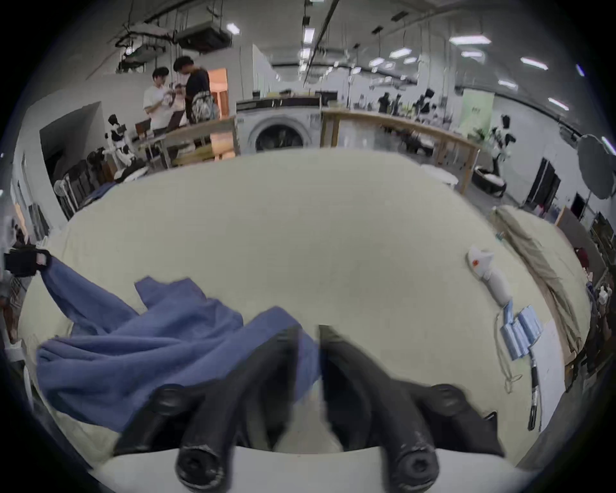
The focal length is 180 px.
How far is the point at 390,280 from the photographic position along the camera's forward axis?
0.254 meters

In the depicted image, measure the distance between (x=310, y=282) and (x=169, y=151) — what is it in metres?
2.029

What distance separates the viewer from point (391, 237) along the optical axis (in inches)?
12.74

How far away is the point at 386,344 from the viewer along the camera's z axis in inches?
7.34

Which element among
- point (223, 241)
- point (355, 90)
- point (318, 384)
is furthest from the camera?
point (355, 90)

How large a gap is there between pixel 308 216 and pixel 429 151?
4.182 m

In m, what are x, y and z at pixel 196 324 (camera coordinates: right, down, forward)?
(-0.146, 0.101, 0.196)

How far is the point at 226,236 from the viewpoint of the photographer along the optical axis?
0.327 meters

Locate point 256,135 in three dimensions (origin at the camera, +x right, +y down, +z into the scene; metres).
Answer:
(-0.367, -0.793, 1.124)

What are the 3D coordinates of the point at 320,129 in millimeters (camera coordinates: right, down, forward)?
(90, -823, 1116)

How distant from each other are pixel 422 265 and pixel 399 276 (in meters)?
0.056

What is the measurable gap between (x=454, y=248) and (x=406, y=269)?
0.153 meters

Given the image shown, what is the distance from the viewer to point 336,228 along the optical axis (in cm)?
34.2

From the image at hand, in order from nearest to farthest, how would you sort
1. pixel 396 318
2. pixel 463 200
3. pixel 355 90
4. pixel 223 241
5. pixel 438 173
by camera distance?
pixel 396 318 → pixel 223 241 → pixel 463 200 → pixel 438 173 → pixel 355 90

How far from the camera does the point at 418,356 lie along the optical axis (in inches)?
6.67

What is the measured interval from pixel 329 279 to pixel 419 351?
159mm

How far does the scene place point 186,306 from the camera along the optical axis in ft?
0.667

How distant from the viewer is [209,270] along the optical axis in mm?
268

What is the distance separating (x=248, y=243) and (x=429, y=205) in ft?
1.503

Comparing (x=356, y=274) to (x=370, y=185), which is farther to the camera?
(x=370, y=185)

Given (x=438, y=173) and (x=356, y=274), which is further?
(x=438, y=173)

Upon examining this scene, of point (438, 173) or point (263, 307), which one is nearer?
point (263, 307)

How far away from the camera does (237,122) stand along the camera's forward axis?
1.019m
